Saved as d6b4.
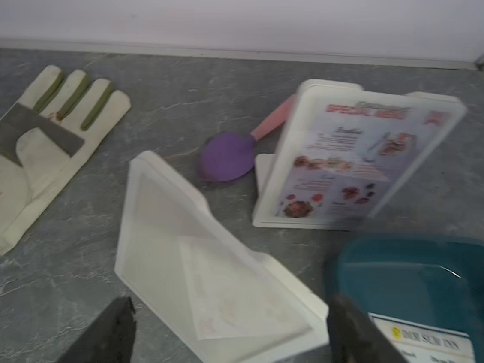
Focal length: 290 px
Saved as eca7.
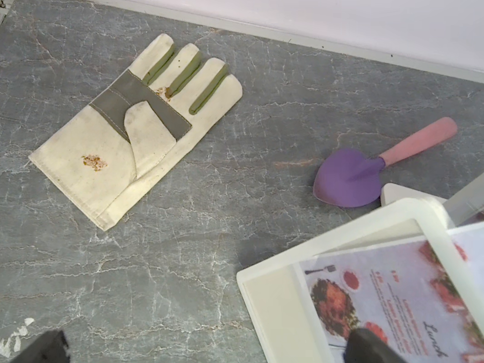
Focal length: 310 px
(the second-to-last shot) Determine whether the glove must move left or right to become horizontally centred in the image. Right.
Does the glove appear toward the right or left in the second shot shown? Left.
